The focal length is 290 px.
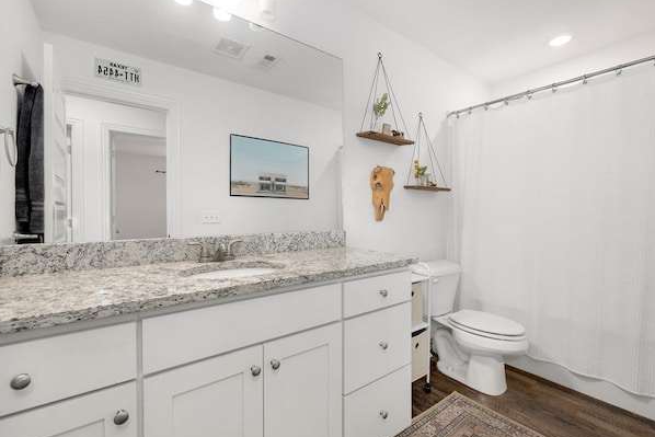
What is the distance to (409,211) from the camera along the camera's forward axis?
2.26 metres

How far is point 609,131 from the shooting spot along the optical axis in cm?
173

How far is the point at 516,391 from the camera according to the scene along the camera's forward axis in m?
1.85

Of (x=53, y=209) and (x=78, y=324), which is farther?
(x=53, y=209)

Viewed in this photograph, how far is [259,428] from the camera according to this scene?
954mm

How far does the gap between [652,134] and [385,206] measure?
1513 mm

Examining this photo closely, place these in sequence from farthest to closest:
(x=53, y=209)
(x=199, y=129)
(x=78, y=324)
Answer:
1. (x=199, y=129)
2. (x=53, y=209)
3. (x=78, y=324)

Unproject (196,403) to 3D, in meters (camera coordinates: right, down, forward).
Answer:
(-0.37, 0.53, 0.84)

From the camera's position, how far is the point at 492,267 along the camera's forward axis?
223 cm

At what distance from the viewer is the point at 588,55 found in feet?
7.51

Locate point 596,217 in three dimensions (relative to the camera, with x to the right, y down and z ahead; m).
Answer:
(1.66, -0.01, 1.77)

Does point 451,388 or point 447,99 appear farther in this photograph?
point 447,99

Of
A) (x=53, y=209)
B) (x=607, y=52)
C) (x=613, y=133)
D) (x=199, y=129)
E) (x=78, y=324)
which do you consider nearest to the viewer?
(x=78, y=324)

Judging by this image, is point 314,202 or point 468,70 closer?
point 314,202

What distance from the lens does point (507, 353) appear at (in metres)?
1.71

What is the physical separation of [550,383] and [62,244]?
111 inches

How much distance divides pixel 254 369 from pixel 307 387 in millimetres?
250

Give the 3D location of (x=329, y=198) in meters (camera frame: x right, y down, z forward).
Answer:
(0.01, -0.12, 1.82)

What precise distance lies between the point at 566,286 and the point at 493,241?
52 cm

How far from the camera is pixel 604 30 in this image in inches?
78.9

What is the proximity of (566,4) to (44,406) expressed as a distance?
2.95m

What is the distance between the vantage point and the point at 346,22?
1.87 metres

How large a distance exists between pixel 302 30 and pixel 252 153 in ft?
2.63
